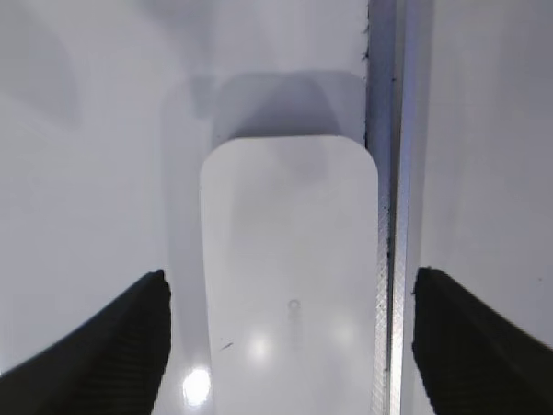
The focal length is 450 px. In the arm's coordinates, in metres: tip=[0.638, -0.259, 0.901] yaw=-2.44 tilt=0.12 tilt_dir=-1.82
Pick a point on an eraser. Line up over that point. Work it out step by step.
Eraser: at (289, 212)
Where the gripper would land: (277, 229)
Gap right in the image ≈ 0.005 m
Gap up in the image ≈ 0.006 m
Image right, in the arm's axes = (cos(yaw), sin(yaw)) = (cos(-2.44), sin(-2.44)) = (-0.764, -0.645)
Image up, in the arm's axes = (-sin(yaw), cos(yaw)) = (0.645, -0.764)
Move = gap right · image right + gap up · image up = 0.005 · (-0.764, -0.645) + 0.006 · (0.645, -0.764) = (0.000, -0.008) m
Goal = tip + move = (0.638, -0.259) + (0.000, -0.008) = (0.638, -0.267) m
Distance to move = √(0.000² + (-0.008)²) = 0.008 m
Lined up to begin with (within 0.02 m)? 0.008 < 0.02, so yes
